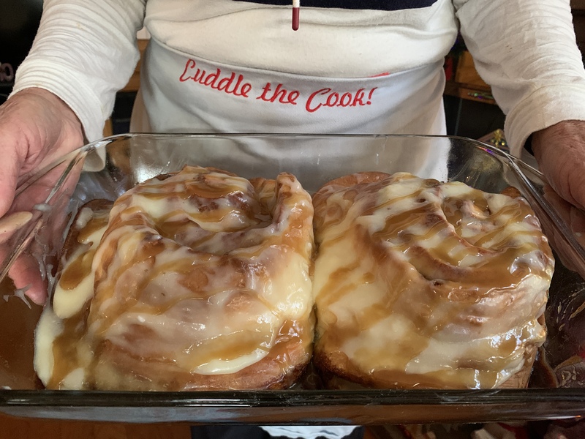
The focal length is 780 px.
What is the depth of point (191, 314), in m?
0.495
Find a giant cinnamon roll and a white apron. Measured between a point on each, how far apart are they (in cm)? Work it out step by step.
Giant cinnamon roll: pixel (184, 289), depth ~ 50.0 cm
White apron: pixel (286, 107), depth ~ 72.8 cm
Offset in the image plane ~ 16.2 cm
Depth offset = 72.8 - 50.0 = 22.8 cm
Total distance = sqrt(offset in the image plane**2 + depth offset**2) = sqrt(16.2**2 + 22.8**2) = 28.0 cm
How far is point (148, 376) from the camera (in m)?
0.493
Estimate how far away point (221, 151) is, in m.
0.692
